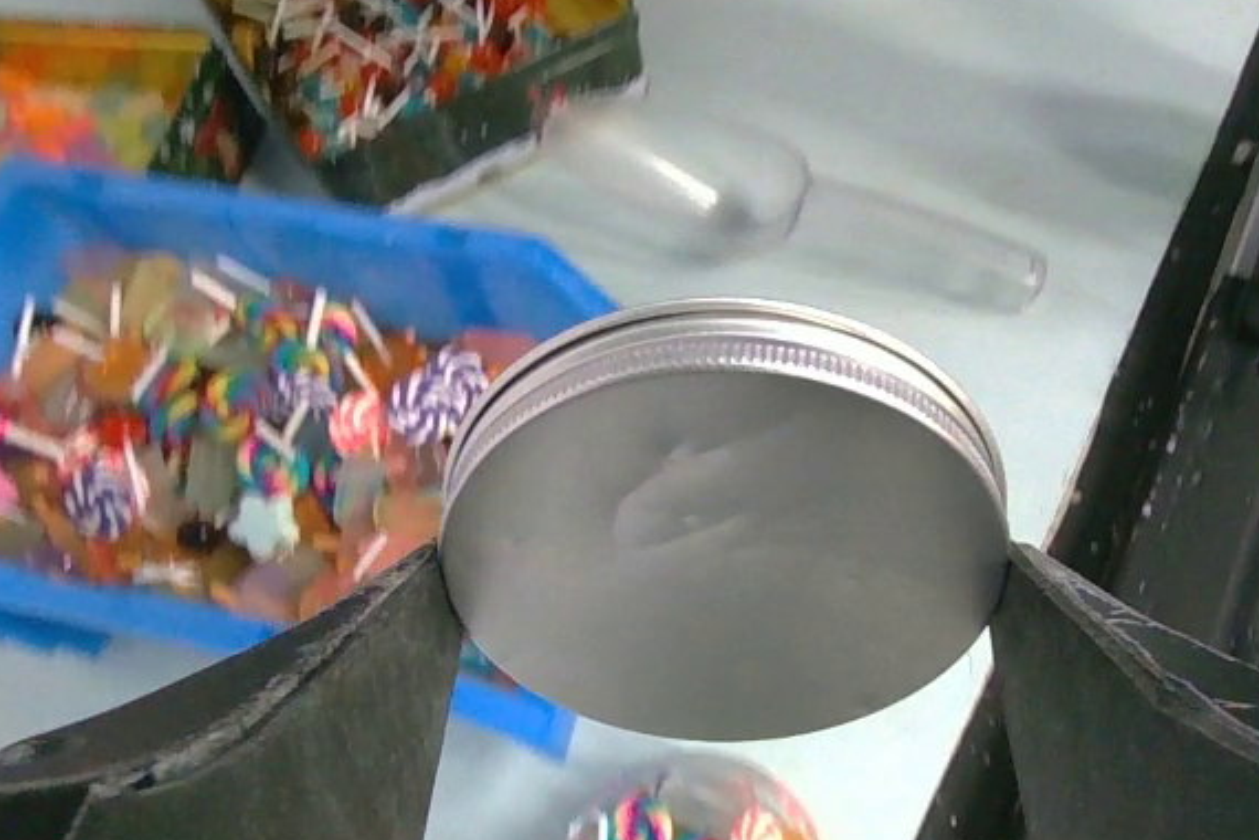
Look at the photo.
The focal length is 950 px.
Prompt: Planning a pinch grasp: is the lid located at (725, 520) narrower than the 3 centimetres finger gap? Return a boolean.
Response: False

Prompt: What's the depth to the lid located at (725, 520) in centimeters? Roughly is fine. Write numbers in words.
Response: Thirteen centimetres.

